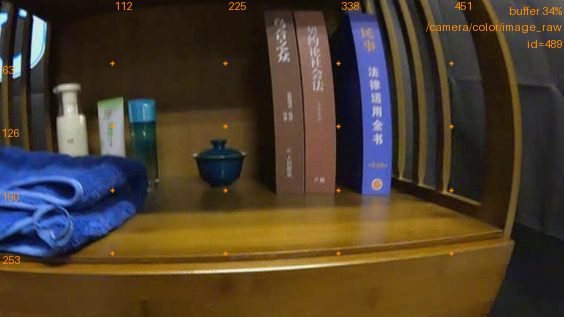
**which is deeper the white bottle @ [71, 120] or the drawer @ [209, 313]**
the white bottle

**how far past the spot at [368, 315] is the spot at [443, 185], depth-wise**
5.4 inches behind.

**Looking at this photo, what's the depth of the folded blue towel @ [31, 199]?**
The camera is 7.1 inches from the folded blue towel @ [31, 199].

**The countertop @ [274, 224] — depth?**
Around 10.4 inches.

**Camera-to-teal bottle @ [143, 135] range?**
I'd estimate 16.1 inches.

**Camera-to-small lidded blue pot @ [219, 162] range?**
Roughly 16.4 inches.

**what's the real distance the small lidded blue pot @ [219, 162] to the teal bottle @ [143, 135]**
4.4 inches

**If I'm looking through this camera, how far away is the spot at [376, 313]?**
The camera is 8.2 inches from the spot at [376, 313].

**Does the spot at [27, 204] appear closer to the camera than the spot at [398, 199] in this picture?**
yes

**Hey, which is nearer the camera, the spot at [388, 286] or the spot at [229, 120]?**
The spot at [388, 286] is closer to the camera.

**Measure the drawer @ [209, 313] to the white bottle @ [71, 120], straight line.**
Close to 14.4 inches.

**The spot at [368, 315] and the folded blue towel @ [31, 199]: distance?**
They're about 10.6 inches apart.

